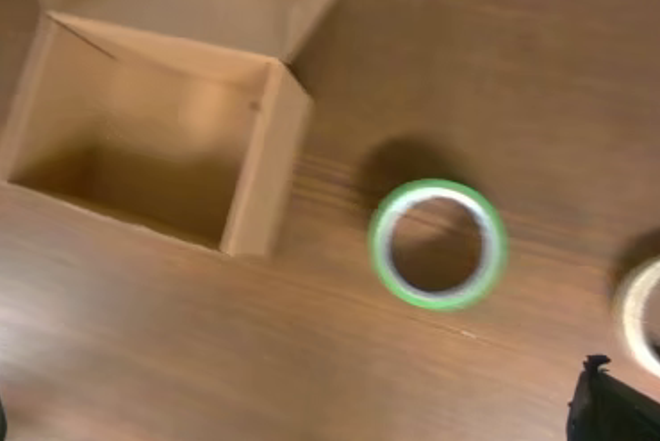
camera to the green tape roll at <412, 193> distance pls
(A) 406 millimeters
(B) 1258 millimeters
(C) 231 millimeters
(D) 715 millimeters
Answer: A
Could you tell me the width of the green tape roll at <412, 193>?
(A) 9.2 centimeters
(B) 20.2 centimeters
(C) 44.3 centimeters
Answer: A
